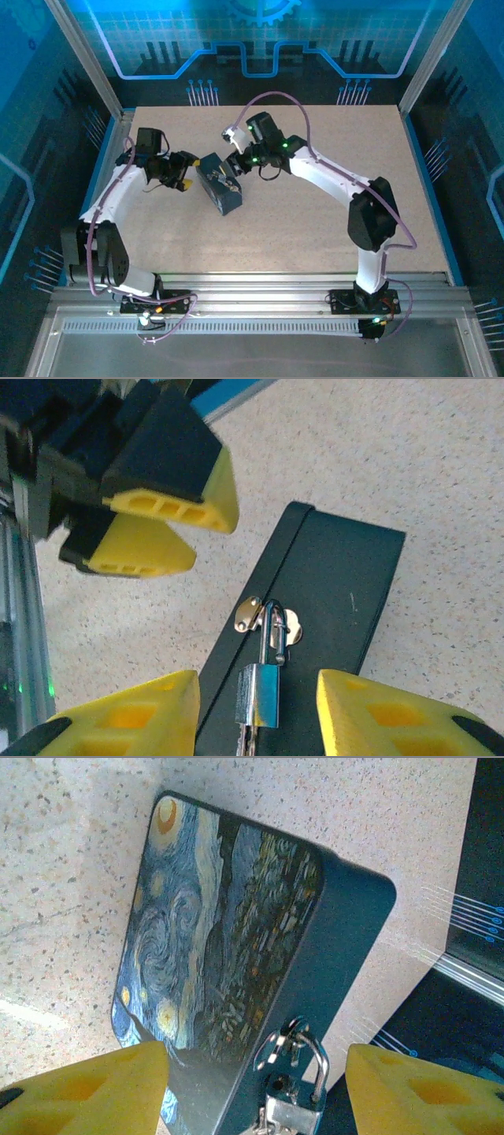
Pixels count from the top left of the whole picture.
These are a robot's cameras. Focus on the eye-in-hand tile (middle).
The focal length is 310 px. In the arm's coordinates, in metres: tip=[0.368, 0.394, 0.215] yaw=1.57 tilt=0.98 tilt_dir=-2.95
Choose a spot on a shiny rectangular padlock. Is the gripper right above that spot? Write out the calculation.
Shiny rectangular padlock: pixel (260, 693)
Where the gripper would land: (298, 704)
Offset right in the image ≈ -0.012 m
Offset up in the image ≈ 0.003 m
Image right, in the arm's axes = (cos(yaw), sin(yaw)) = (cos(1.57), sin(1.57)) = (0.001, 1.000)
Image up, in the arm's axes = (-sin(yaw), cos(yaw)) = (-1.000, 0.001)
Move = offset right · image right + offset up · image up = -0.012 · (0.001, 1.000) + 0.003 · (-1.000, 0.001) = (-0.003, -0.012) m
New position = tip + move = (0.368, 0.394) + (-0.003, -0.012) = (0.365, 0.382) m
Distance to move = √((-0.003)² + (-0.012)²) = 0.012 m
Lined up (within 0.02 m)? 0.012 < 0.02, so yes
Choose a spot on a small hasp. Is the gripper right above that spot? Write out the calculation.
Small hasp: pixel (251, 612)
Where the gripper would land: (298, 704)
Offset right in the image ≈ -0.022 m
Offset up in the image ≈ 0.049 m
Image right, in the arm's axes = (cos(yaw), sin(yaw)) = (cos(1.57), sin(1.57)) = (0.001, 1.000)
Image up, in the arm's axes = (-sin(yaw), cos(yaw)) = (-1.000, 0.001)
Move = offset right · image right + offset up · image up = -0.022 · (0.001, 1.000) + 0.049 · (-1.000, 0.001) = (-0.049, -0.022) m
New position = tip + move = (0.368, 0.394) + (-0.049, -0.022) = (0.319, 0.372) m
Distance to move = √((-0.049)² + (-0.022)²) = 0.054 m
Lined up (within 0.02 m)? 0.054 ≥ 0.02, so no
